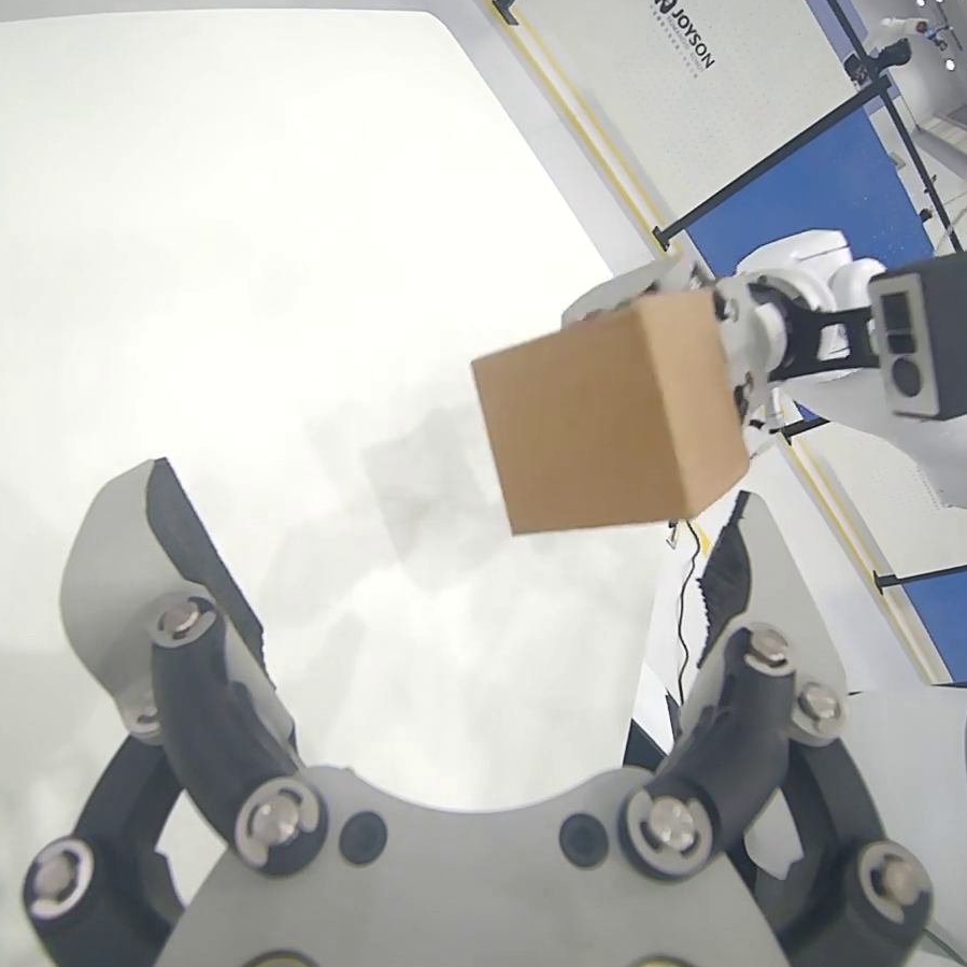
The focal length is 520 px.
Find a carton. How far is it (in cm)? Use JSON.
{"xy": [612, 416], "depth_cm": 18.9}
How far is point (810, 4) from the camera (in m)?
2.02
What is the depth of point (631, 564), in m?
0.49
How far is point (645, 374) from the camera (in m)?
0.18
